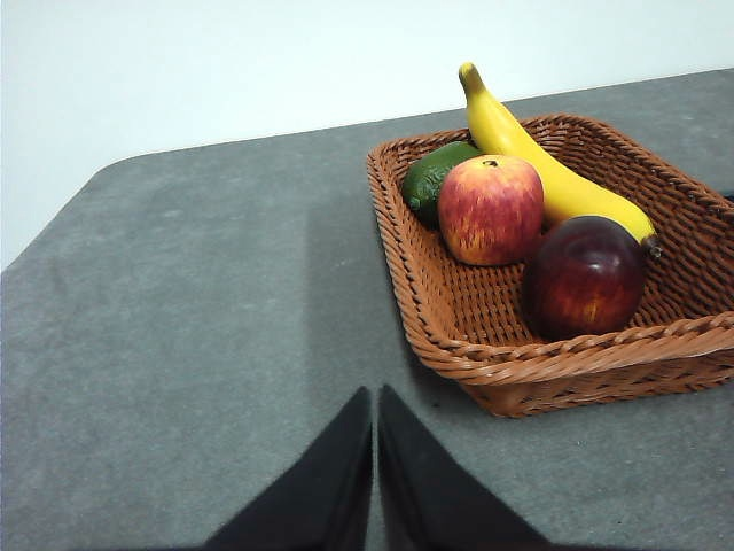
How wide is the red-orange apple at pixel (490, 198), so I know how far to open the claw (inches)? Roughly 2.6in.
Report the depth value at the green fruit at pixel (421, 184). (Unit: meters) Roughly 0.385m.
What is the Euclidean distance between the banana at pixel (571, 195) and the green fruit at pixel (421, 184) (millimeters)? Roughly 104mm.
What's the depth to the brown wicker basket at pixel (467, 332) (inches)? Roughly 12.0in.
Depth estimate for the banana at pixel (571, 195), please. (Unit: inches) Roughly 13.8in.
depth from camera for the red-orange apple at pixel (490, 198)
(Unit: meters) Roughly 0.321m.
